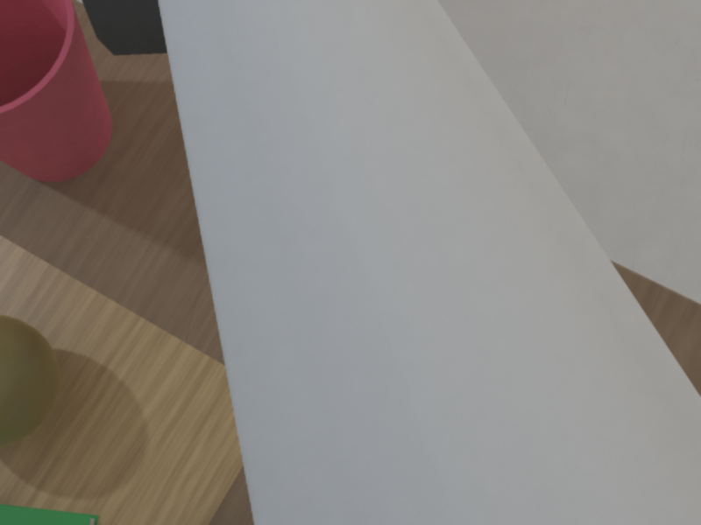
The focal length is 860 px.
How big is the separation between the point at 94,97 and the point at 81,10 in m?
0.105

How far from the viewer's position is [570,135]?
4.550 feet

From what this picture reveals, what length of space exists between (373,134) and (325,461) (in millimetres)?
66

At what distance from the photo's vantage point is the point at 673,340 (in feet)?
1.526

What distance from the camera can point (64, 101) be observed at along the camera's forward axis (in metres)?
0.410

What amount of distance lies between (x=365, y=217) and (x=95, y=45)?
41.7 centimetres

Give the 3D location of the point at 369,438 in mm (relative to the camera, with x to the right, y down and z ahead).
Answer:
(3, 25, 121)

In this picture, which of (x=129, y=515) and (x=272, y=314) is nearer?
(x=272, y=314)

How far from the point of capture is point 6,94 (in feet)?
1.611

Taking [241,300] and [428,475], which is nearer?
[428,475]

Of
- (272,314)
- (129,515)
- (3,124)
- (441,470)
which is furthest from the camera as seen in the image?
(129,515)

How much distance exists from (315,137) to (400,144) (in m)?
0.017

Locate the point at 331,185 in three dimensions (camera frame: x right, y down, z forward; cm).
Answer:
(-0.3, -1.4, 15.4)

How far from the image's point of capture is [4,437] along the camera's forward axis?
0.410 m

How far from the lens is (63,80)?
1.298ft

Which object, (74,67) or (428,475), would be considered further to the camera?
(74,67)

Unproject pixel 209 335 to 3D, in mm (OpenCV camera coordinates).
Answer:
(-77, 40, 467)

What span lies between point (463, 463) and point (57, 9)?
1.274 feet

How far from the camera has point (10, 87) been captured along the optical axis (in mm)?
490

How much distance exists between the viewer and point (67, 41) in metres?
0.388

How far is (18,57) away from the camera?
477 mm

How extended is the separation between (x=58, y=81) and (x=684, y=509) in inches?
13.86

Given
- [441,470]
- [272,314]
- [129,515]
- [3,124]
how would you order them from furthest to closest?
[129,515]
[3,124]
[272,314]
[441,470]
